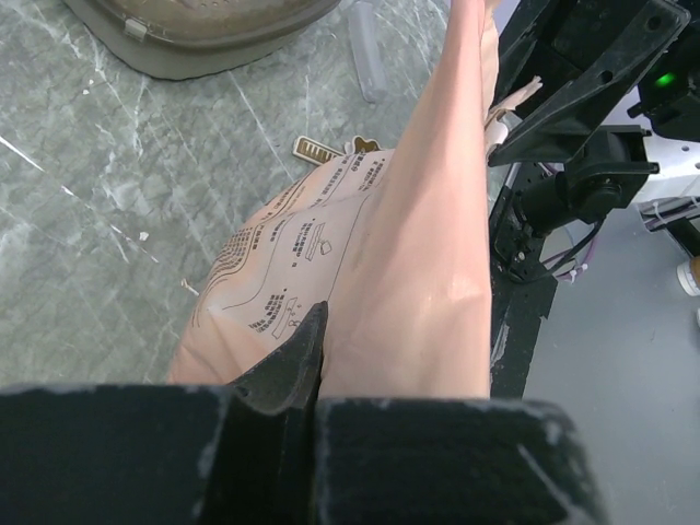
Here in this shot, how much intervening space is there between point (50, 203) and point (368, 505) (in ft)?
1.083

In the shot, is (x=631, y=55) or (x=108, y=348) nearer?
(x=631, y=55)

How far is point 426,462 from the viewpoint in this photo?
0.101 feet

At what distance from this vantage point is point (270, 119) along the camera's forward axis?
403mm

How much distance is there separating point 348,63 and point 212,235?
27.7cm

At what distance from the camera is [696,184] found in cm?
42.7

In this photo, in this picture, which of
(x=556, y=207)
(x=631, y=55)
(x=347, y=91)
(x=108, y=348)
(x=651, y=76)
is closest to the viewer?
(x=631, y=55)

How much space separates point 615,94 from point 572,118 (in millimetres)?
26

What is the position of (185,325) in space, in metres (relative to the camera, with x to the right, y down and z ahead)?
(-0.116, 0.043, 0.303)

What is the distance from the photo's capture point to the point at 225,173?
0.360 m

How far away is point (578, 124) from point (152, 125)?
315 millimetres

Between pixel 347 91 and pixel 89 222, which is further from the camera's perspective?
pixel 347 91

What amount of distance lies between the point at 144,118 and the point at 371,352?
329 mm

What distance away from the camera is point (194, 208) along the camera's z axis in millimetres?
335

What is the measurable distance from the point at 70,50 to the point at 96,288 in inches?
7.55

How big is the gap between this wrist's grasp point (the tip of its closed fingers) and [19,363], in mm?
216

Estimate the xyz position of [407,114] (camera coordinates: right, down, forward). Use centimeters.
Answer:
(7.0, -18.1, 51.1)

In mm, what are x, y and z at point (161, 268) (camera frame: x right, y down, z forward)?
(-135, 2, 307)

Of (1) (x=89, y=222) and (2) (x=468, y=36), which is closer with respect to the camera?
(2) (x=468, y=36)

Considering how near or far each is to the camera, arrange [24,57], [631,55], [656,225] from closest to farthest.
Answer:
1. [631,55]
2. [24,57]
3. [656,225]

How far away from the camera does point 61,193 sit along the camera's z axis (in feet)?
0.952

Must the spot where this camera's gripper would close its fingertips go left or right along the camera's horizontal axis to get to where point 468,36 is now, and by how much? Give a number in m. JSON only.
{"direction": "right", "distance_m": 0.037}

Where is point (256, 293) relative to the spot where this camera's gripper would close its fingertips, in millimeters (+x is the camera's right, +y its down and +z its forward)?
(-33, -6, 30)

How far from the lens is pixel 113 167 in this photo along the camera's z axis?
313mm

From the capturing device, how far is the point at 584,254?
605 mm

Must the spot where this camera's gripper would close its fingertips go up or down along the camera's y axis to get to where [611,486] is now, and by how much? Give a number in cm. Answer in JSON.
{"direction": "down", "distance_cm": 23.0}

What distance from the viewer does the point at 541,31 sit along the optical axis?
0.928 feet
